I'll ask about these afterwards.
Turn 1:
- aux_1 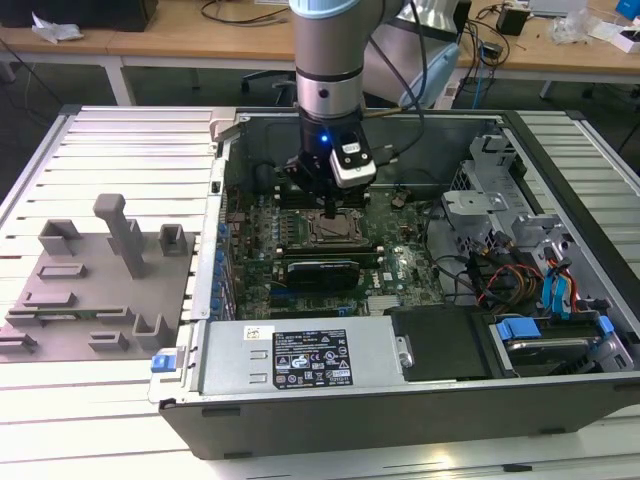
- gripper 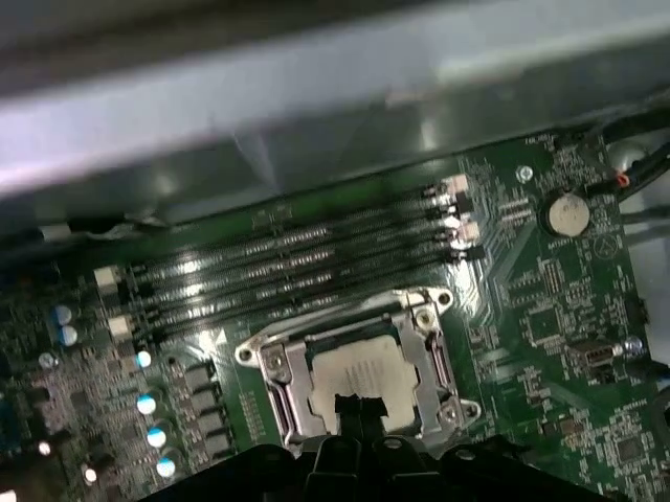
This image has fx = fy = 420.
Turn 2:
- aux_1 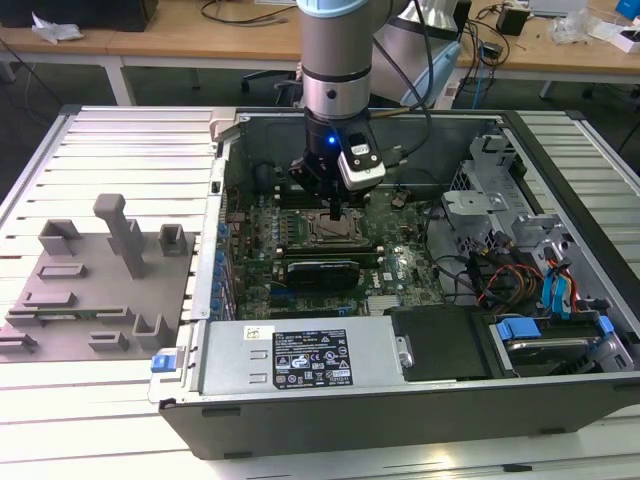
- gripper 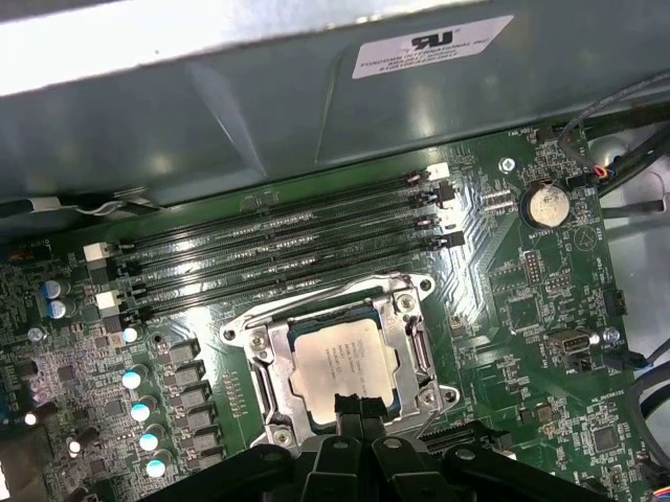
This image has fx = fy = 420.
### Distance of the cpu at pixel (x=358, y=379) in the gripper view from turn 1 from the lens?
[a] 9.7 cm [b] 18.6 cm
b

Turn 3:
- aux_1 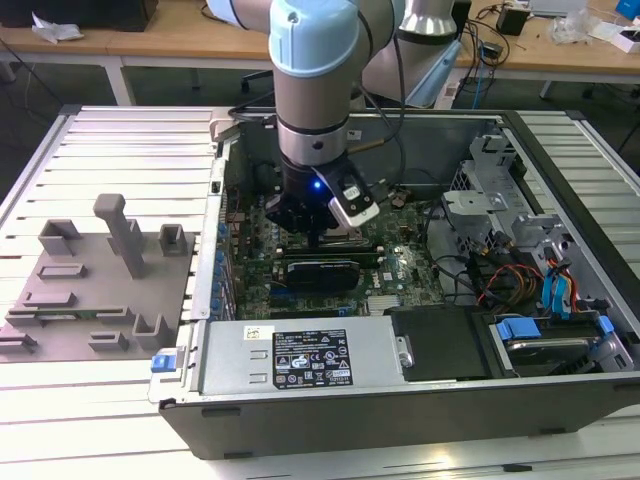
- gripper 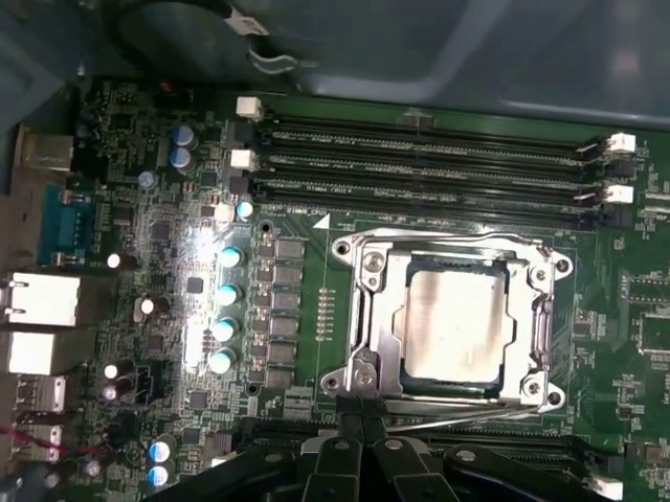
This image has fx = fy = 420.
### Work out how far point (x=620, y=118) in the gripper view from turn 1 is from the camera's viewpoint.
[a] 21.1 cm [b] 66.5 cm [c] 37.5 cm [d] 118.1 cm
a

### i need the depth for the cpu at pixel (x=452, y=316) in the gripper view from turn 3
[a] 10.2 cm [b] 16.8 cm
b

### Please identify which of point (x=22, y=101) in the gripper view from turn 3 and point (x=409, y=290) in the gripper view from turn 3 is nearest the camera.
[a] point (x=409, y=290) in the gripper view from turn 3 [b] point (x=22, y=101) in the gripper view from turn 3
b

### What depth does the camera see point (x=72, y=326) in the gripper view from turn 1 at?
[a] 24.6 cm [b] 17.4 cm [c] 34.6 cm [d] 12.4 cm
b

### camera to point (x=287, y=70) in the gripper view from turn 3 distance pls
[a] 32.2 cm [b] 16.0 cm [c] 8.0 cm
b

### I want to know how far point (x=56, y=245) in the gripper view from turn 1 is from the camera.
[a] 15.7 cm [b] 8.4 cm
a

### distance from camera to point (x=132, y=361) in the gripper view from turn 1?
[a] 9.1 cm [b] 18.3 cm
b

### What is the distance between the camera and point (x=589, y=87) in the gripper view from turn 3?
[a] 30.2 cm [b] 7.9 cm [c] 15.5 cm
c

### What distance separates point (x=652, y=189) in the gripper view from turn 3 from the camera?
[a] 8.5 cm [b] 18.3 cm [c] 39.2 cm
b

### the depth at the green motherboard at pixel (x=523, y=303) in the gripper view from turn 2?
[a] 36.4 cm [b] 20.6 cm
b

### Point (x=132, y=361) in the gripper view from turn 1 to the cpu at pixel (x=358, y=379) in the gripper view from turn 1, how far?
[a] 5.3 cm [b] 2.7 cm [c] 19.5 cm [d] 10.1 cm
d

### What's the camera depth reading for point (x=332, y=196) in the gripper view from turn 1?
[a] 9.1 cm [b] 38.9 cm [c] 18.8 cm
c

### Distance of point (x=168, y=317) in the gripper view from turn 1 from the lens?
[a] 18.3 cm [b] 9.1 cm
a

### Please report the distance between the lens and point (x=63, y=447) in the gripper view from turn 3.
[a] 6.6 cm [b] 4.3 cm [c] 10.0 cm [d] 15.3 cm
d

